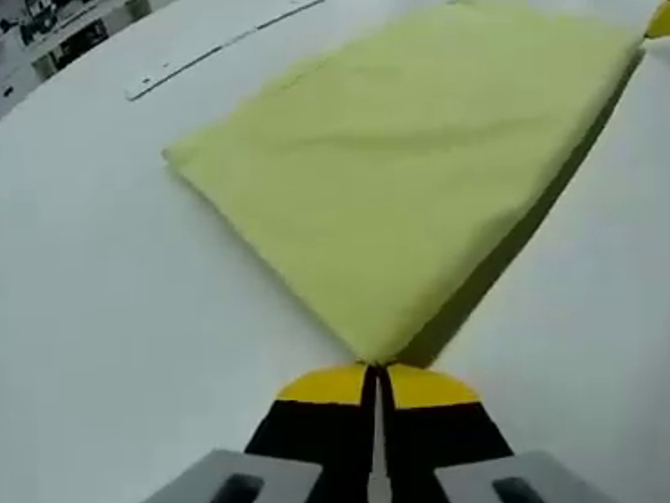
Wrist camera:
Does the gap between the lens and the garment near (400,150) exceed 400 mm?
No
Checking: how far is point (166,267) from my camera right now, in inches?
~7.6 in
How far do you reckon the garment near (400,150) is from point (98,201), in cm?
~22.9 cm
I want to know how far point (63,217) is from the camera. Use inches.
~10.0 in
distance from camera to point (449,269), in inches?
~5.7 in
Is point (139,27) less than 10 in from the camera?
No
